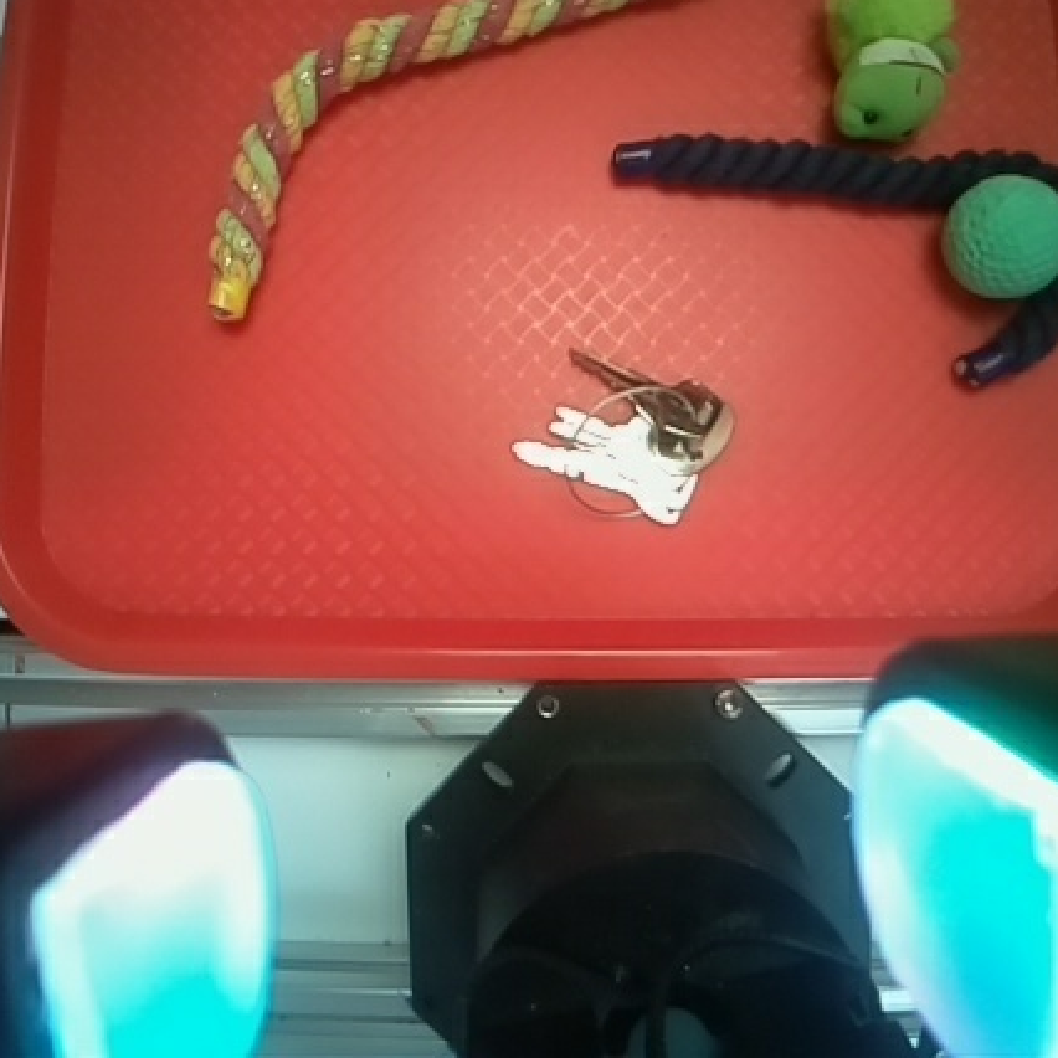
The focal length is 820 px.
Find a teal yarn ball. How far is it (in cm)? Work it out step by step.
Pixel: (1007, 232)
Opposite edges: (1008, 175), (1008, 299)
Apparent size = 299 - 175 = 124 px
True size ~ 4.1 cm
Depth = focal length * true size / apparent size = 820 * 4.1 / 124 = 27.1 cm
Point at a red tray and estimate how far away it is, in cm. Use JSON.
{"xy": [43, 485], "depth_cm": 28.3}
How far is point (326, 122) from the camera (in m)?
0.292
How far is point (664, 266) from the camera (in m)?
0.292
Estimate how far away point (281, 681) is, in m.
0.285
